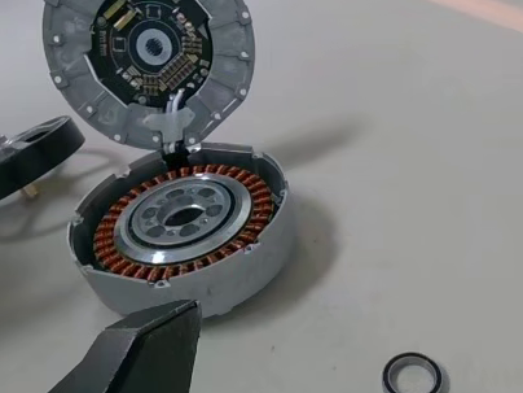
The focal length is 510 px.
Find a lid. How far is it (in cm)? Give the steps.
Position in the image: (148, 26)
Opposite edges: (45, 47), (254, 47)
Size in pixels = 254 - 45 = 209 px
Real size ≈ 9.1 cm
Distance = focal length × real size / size in pixels = 510 × 9.1 / 209 = 22.2 cm
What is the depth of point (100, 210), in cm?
22.8
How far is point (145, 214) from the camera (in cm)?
22.0
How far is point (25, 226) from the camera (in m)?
0.280
